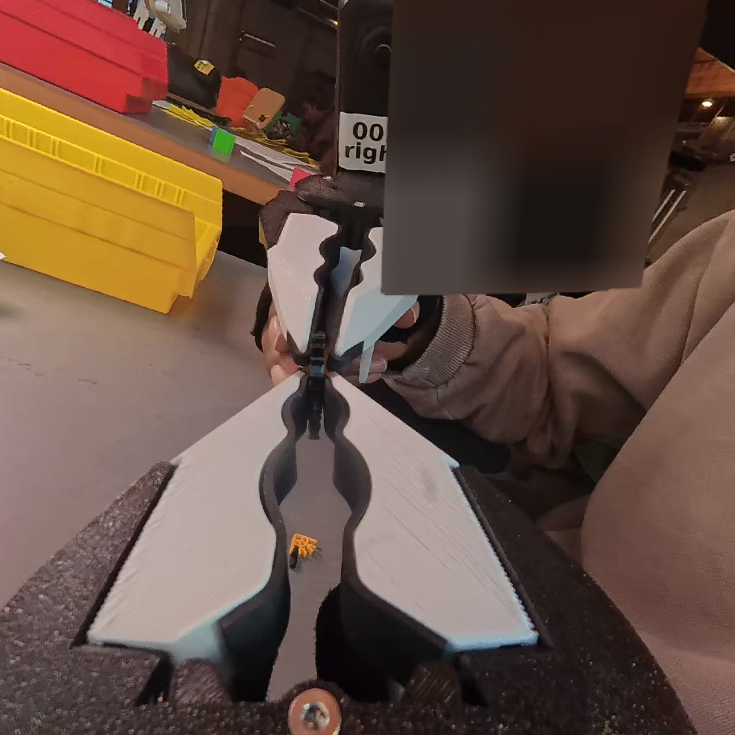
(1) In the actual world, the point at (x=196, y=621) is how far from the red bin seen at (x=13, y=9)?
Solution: Around 77.7 cm, point to point.
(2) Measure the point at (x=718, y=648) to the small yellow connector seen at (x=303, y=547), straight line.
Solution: approx 19.3 cm
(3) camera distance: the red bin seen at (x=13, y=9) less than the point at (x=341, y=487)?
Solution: no
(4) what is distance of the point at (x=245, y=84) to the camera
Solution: Roughly 318.5 cm.
